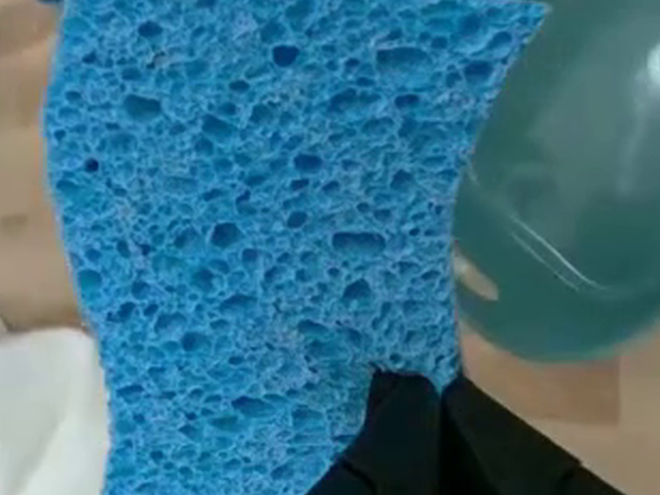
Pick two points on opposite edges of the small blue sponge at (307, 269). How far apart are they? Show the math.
Actual span ≈ 6.6 cm
Edges: (65, 236), (451, 289)
Apparent span = √((451 − 65)² + (289 − 236)²) = 390 px
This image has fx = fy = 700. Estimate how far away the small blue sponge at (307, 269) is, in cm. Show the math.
Depth = focal length × actual span ÷ apparent span = 700 × 6.6 ÷ 390 = 11.8 cm
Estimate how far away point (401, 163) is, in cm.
11.1
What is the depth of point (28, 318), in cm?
36.1
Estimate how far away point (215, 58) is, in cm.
11.1
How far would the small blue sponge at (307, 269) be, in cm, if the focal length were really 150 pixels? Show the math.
Depth = focal length × actual span ÷ apparent span = 150 × 6.6 ÷ 390 = 2.5 cm
